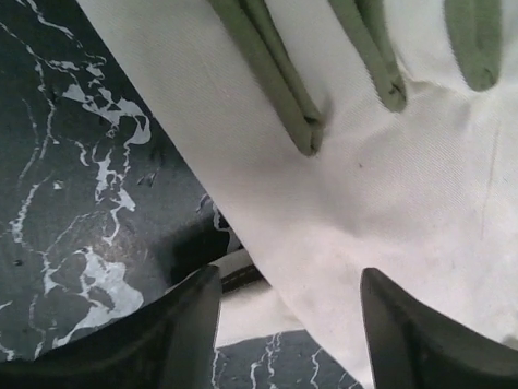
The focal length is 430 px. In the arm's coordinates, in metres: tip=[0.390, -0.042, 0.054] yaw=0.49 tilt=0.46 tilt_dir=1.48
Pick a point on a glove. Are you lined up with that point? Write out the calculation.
Glove: at (433, 183)
Spot straight below the gripper: (283, 260)
Gap right in the picture: about 0.059 m
Gap up in the picture: about 0.024 m
Picture right, in the arm's axes = (cos(yaw), sin(yaw)) = (cos(0.49), sin(0.49)) = (0.882, 0.471)
Picture up, in the arm's axes = (-sin(yaw), cos(yaw)) = (-0.471, 0.882)
Move = gap right * picture right + gap up * picture up = 0.059 * (0.882, 0.471) + 0.024 * (-0.471, 0.882) = (0.041, 0.049) m
Target = tip + move = (0.390, -0.042) + (0.041, 0.049) = (0.431, 0.007) m
Distance to move = sqrt(0.041^2 + 0.049^2) = 0.064 m
Lined up (within 0.02 m)? 0.064 >= 0.02, so no
